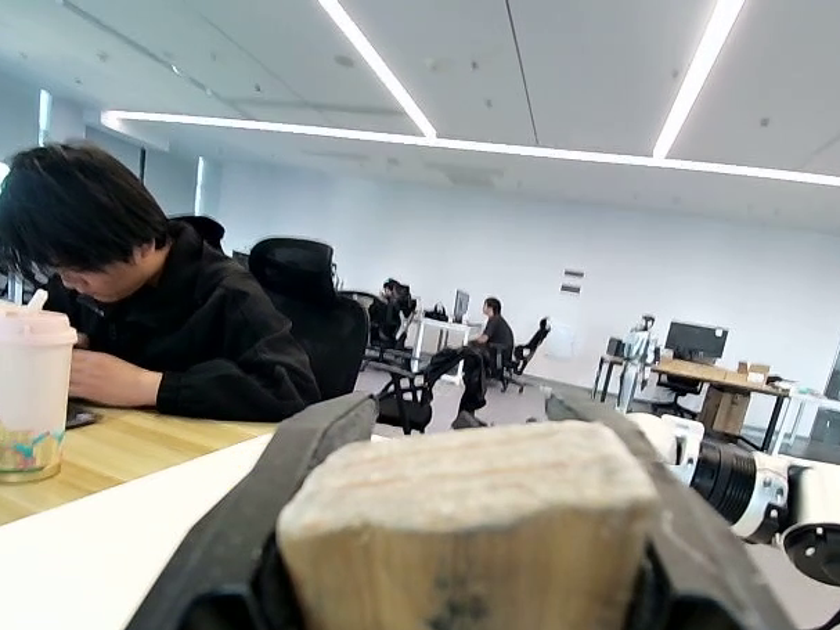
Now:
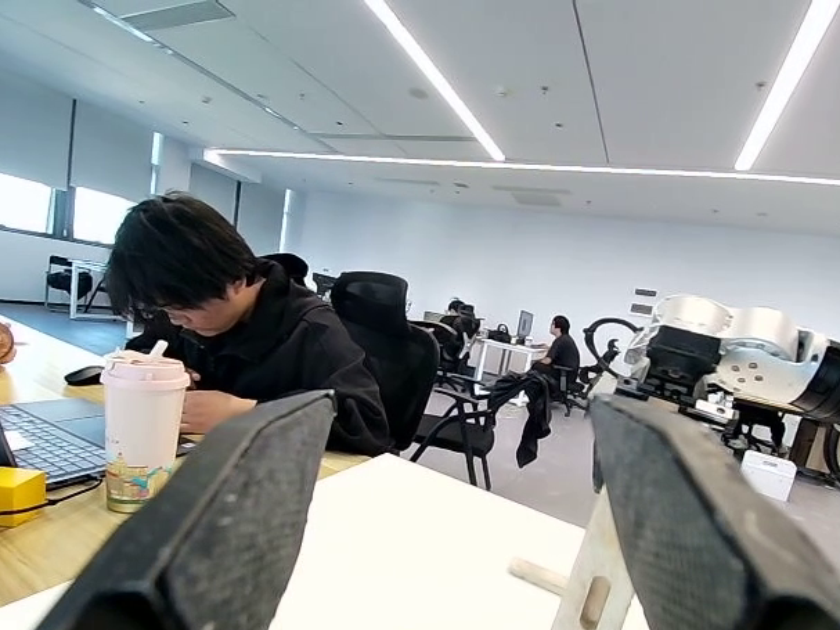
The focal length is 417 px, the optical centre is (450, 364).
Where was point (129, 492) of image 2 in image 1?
[11, 460]
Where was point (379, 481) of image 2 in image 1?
hidden
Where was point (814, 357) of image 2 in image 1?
moved
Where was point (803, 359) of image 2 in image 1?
moved
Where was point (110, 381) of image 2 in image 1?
out of view
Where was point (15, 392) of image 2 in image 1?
out of view
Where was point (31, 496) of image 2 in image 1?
out of view
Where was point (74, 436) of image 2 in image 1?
out of view
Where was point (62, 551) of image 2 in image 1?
out of view
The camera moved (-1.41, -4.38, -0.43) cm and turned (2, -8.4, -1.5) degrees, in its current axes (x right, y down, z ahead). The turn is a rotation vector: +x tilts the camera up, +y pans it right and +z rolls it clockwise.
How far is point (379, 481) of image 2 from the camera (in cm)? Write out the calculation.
Same point in image 1: hidden, so can't triangulate
Depth ≈ 67.8 cm
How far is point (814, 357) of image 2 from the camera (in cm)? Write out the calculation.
Same point in image 1: it moved, so can't triangulate
Depth ≈ 31.7 cm
